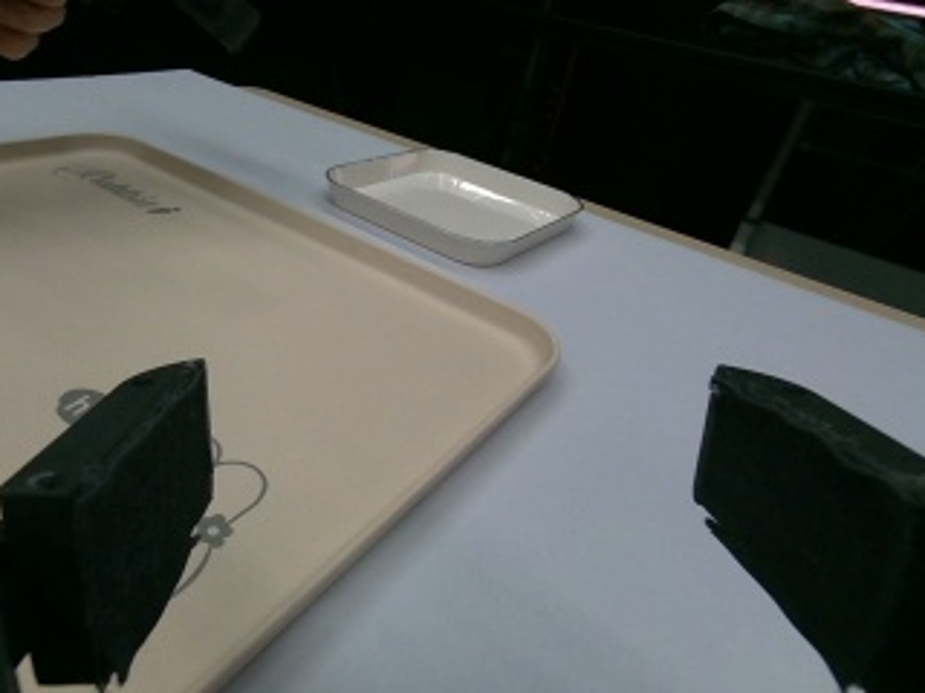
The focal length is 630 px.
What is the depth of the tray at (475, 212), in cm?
46.0
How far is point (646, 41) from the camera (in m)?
1.138
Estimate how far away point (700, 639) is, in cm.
19.1
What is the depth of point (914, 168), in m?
1.480
